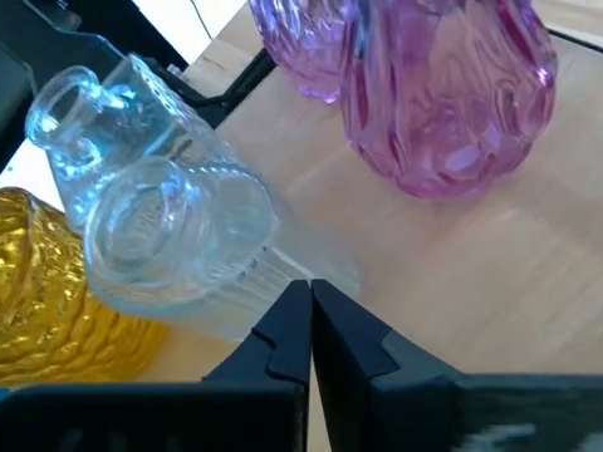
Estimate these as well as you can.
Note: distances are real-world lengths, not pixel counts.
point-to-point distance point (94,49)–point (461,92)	0.266 m.
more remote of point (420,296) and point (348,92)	Point (420,296).
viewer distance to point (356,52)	0.104 m.
